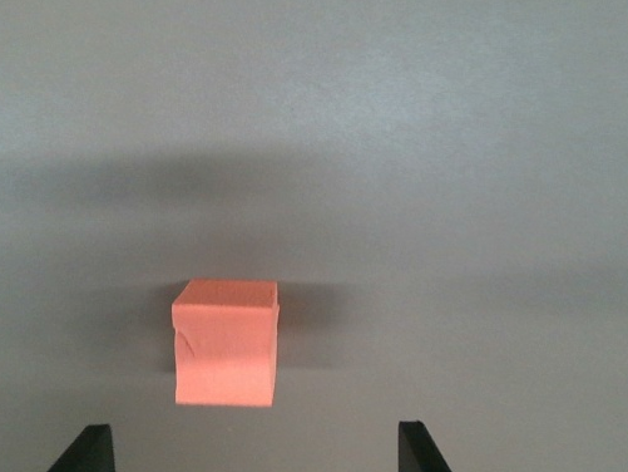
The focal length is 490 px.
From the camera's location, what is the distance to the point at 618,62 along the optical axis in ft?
1.03

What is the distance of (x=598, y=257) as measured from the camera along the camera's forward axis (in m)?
0.34

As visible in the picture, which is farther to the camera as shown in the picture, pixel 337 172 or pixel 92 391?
pixel 92 391

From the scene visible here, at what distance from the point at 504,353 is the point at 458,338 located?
0.119 ft

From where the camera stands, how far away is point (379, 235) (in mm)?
334

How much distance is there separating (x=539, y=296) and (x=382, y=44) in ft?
0.66

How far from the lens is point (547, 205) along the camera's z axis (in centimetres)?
33.2

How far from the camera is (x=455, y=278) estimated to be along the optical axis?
34.1 cm

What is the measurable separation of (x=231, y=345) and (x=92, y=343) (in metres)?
0.12

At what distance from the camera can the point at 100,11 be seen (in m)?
0.30

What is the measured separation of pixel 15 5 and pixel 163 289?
0.667ft

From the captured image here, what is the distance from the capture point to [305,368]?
1.155ft

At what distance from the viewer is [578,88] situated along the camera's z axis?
318 mm

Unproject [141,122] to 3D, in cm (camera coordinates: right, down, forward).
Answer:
(-11.3, -7.4, 31.4)

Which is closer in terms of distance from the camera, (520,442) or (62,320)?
(62,320)

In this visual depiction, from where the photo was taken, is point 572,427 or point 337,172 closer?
point 337,172

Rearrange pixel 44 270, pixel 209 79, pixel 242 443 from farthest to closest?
1. pixel 242 443
2. pixel 44 270
3. pixel 209 79

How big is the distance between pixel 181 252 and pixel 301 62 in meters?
0.15

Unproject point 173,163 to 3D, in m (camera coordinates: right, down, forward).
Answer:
(-0.094, -0.048, 0.320)

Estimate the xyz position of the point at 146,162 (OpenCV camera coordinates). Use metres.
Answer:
(-0.112, -0.049, 0.320)

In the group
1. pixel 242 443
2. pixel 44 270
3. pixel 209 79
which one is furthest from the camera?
pixel 242 443

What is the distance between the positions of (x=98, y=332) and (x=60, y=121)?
0.15 metres

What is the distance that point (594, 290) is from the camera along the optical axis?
13.60 inches
